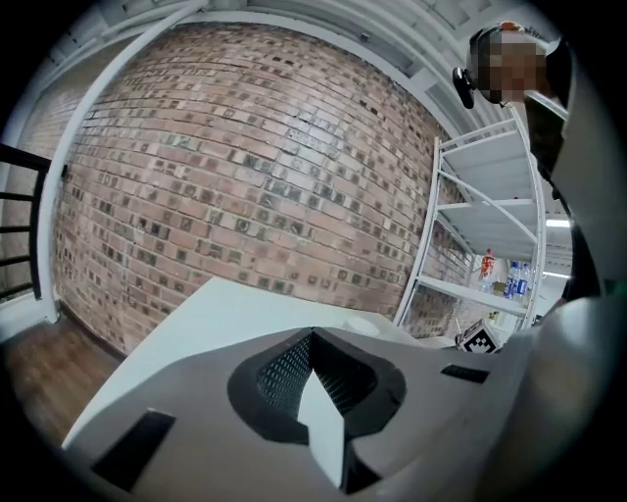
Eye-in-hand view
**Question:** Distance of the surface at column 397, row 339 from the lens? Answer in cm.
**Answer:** Close to 45.3cm.

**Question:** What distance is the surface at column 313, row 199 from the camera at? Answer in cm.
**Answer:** About 57.5cm from the camera.

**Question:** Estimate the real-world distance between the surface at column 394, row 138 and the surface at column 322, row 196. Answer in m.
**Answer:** Looks like 0.602m.

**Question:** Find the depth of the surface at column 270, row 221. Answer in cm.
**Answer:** It's roughly 53.7cm from the lens.

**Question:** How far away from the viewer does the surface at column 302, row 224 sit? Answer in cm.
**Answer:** Approximately 57.2cm.

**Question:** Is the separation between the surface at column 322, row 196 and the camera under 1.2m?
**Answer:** Yes.

